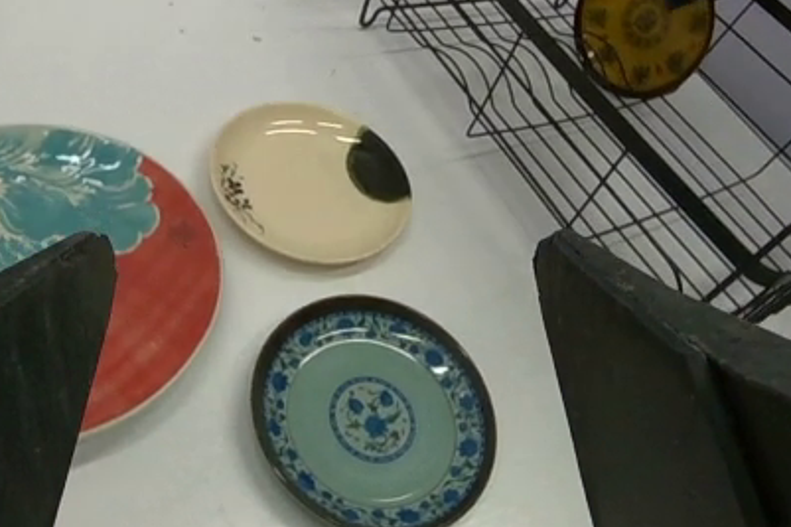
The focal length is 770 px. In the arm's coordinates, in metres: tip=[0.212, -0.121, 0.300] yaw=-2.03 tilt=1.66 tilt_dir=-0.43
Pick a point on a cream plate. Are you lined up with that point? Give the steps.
Cream plate: pixel (306, 178)
Going straight down, the gripper lands: below the picture
Gap right in the picture ~ 0.061 m
Gap up in the picture ~ 0.298 m
Picture right, in the arm's axes = (cos(yaw), sin(yaw)) = (cos(-2.03), sin(-2.03)) = (-0.443, -0.896)
Picture up, in the arm's axes = (-sin(yaw), cos(yaw)) = (0.896, -0.443)
Move = gap right * picture right + gap up * picture up = 0.061 * (-0.443, -0.896) + 0.298 * (0.896, -0.443) = (0.240, -0.187) m
New position = tip + move = (0.212, -0.121) + (0.240, -0.187) = (0.452, -0.308) m
Distance to move = sqrt(0.240**2 + (-0.187)**2) = 0.304 m
Lined up (within 0.02 m)? 0.304 >= 0.02, so no
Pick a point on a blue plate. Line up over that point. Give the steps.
Blue plate: pixel (373, 413)
Going straight down, the gripper lands: below the picture
Gap right in the picture ~ 0.110 m
Gap up in the picture ~ 0.120 m
Picture right, in the arm's axes = (cos(yaw), sin(yaw)) = (cos(-2.03), sin(-2.03)) = (-0.443, -0.896)
Picture up, in the arm's axes = (-sin(yaw), cos(yaw)) = (0.896, -0.443)
Move = gap right * picture right + gap up * picture up = 0.110 * (-0.443, -0.896) + 0.120 * (0.896, -0.443) = (0.059, -0.152) m
New position = tip + move = (0.212, -0.121) + (0.059, -0.152) = (0.271, -0.273) m
Distance to move = sqrt(0.059**2 + (-0.152)**2) = 0.163 m
Lined up to begin with (within 0.02 m)? 0.163 >= 0.02, so no
